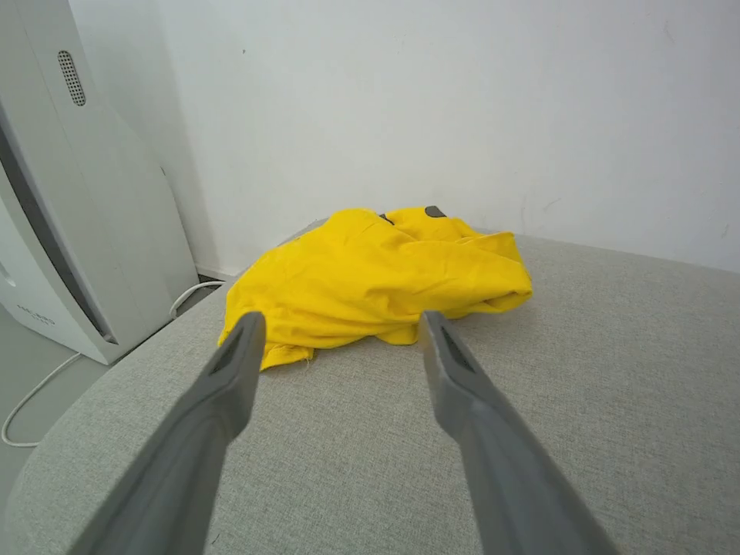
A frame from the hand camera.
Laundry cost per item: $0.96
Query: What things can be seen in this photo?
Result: A crumpled yellow cloth on a grey fabric surface, a white appliance with a cord, a white wall and two gripper fingers.
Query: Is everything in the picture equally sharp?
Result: No, the gripper fingers up close are blurry while the things beyond them are fairly clear.
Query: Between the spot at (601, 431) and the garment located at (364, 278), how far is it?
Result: about 0.171 m
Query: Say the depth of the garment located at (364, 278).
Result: about 0.272 m
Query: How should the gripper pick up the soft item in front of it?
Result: Pinch a raised fold and lift gently.
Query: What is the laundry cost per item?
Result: The laundry cost is $0.96 per item.
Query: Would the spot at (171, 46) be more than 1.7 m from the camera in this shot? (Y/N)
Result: N
